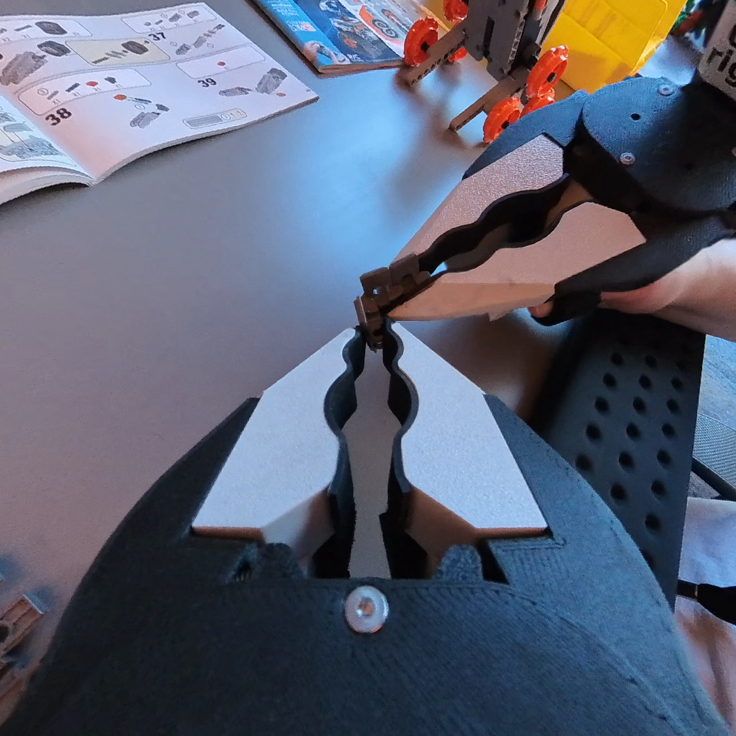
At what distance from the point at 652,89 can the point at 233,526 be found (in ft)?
0.731

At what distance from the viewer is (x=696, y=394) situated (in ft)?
0.789

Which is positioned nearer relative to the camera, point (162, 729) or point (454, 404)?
point (162, 729)

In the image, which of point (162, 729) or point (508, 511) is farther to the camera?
point (508, 511)

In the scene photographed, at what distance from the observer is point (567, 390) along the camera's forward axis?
0.210 m

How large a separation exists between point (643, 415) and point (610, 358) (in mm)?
39

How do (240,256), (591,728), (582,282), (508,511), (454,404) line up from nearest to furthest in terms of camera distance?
(591,728) < (508,511) < (454,404) < (582,282) < (240,256)

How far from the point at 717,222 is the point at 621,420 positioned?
11.7 cm

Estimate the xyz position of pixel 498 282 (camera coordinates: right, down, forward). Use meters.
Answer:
(0.050, -0.033, 0.135)

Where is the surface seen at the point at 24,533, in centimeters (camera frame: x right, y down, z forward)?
(-12.1, 5.8, 13.3)

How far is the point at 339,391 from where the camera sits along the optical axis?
0.326 feet

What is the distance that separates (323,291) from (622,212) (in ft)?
0.484

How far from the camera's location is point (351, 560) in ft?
0.522

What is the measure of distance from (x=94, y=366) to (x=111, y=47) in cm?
22.9

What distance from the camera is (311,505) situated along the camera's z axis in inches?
2.73

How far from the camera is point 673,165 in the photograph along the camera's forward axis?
0.448 ft

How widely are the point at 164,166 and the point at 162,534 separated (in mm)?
228

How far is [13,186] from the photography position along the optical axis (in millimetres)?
167

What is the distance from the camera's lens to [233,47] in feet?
0.910

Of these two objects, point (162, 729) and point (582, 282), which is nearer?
point (162, 729)

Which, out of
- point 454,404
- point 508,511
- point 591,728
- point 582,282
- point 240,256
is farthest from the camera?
point 240,256

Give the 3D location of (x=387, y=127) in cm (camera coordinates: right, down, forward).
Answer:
(1.7, -20.3, 29.8)

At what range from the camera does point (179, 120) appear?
22.5cm
